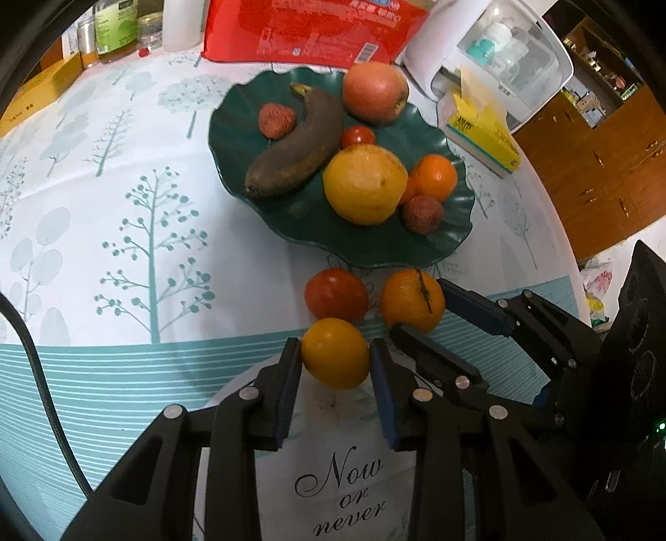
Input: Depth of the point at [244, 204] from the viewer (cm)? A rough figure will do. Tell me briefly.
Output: Close to 16cm.
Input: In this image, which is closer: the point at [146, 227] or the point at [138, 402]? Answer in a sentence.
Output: Pretty sure it's the point at [138, 402].
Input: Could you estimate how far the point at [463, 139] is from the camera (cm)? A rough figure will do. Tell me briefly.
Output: 29cm.
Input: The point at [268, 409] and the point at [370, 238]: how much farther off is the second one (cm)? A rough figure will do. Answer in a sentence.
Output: That's about 10cm.
